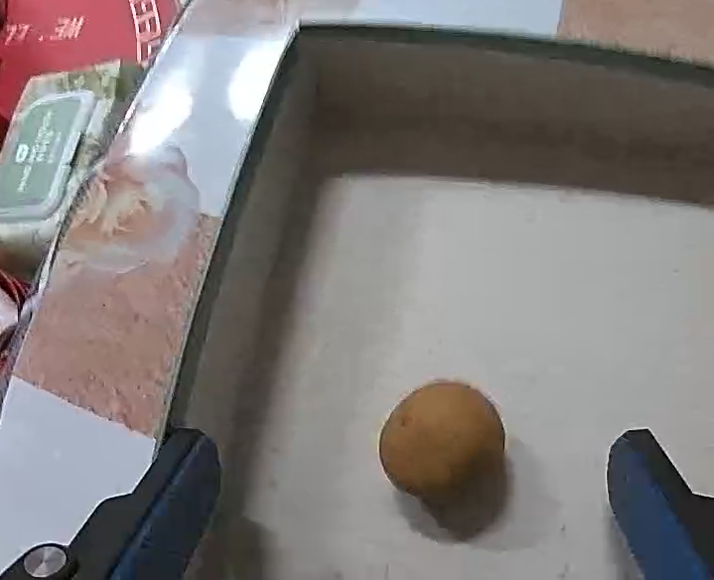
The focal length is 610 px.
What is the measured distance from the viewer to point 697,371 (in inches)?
5.13

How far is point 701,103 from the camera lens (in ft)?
0.434

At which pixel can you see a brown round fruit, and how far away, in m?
(441, 454), 0.114 m

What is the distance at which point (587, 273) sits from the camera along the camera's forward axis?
144 millimetres

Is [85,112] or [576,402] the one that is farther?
[85,112]

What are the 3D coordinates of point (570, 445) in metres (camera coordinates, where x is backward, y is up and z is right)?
(-0.130, -0.036, 0.048)

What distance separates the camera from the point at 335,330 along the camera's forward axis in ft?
0.492

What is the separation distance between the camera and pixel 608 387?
0.437 feet

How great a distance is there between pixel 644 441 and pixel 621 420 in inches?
1.08

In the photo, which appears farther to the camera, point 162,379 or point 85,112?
point 85,112

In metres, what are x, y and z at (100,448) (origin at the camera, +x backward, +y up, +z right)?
(-0.152, -0.043, -0.070)

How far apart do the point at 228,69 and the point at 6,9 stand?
51.9 cm

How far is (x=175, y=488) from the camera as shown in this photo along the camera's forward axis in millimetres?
97

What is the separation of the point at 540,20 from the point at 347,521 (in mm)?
158

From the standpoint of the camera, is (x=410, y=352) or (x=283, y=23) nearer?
(x=410, y=352)

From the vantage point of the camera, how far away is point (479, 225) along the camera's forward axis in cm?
15.3

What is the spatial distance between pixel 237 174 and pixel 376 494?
7.7 centimetres

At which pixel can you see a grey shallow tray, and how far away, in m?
(605,61), 0.131 m

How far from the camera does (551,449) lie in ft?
0.427
